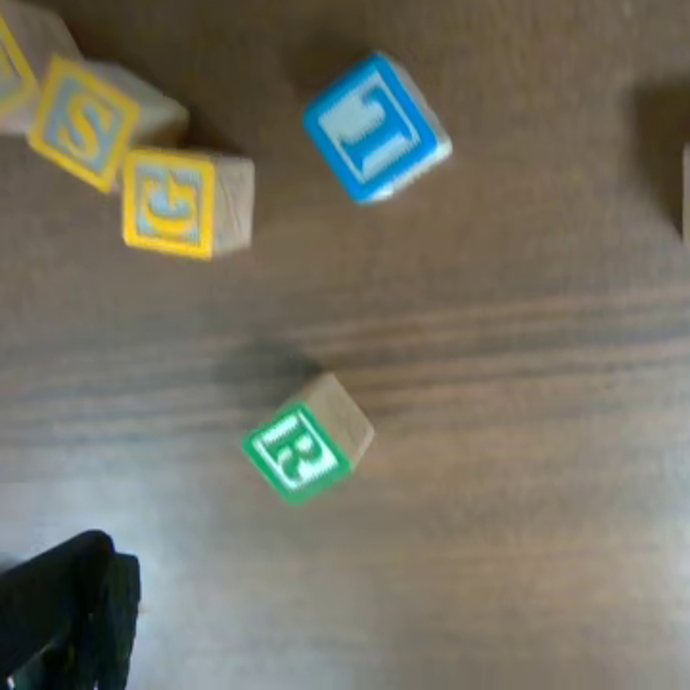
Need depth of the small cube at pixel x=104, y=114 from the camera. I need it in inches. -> 7.4 inches
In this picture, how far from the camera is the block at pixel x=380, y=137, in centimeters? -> 17.7 centimeters
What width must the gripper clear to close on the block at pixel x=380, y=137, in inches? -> 1.3 inches
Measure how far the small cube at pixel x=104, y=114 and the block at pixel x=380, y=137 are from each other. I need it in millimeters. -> 87 millimeters
